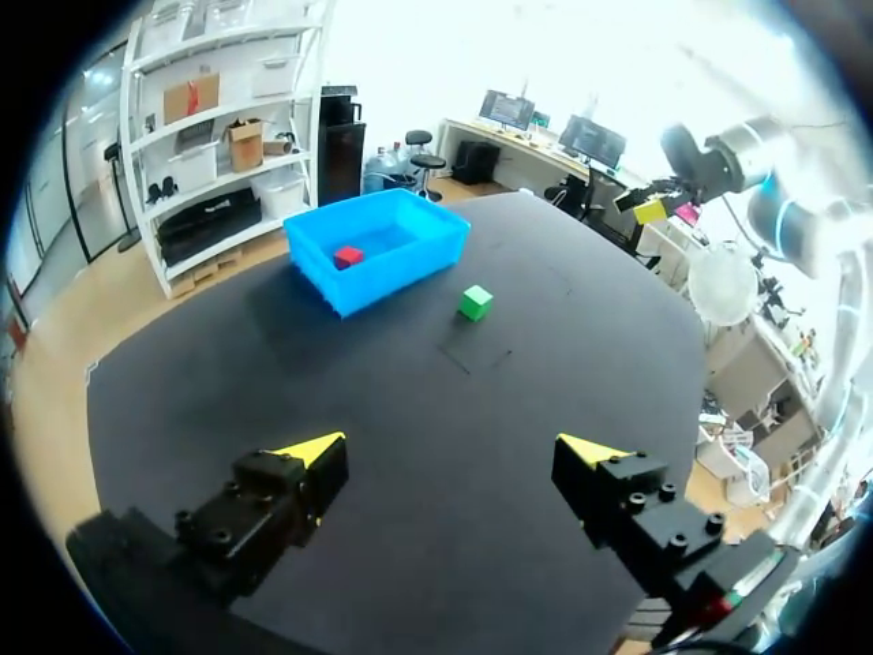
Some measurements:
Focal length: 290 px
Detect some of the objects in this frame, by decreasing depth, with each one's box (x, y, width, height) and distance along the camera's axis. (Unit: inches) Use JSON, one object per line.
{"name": "white desk", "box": [436, 119, 266, 172], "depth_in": 96.9}
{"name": "computer monitor", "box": [479, 90, 56, 41], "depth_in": 84.0}
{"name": "large water bottle", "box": [389, 142, 23, 34], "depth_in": 80.1}
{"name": "black office chair", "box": [405, 130, 42, 72], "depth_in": 80.0}
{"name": "computer monitor", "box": [559, 116, 67, 53], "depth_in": 77.9}
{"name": "large water bottle", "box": [363, 147, 27, 47], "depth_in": 75.0}
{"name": "black cabinet", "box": [318, 121, 48, 85], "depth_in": 63.1}
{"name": "clear plastic storage box", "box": [251, 166, 55, 54], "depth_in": 53.6}
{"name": "cardboard box", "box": [228, 120, 35, 52], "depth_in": 36.1}
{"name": "blue plastic bin", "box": [284, 188, 185, 130], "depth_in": 18.6}
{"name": "green cube", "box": [458, 285, 34, 37], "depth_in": 14.1}
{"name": "red cube", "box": [334, 246, 30, 24], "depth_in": 14.1}

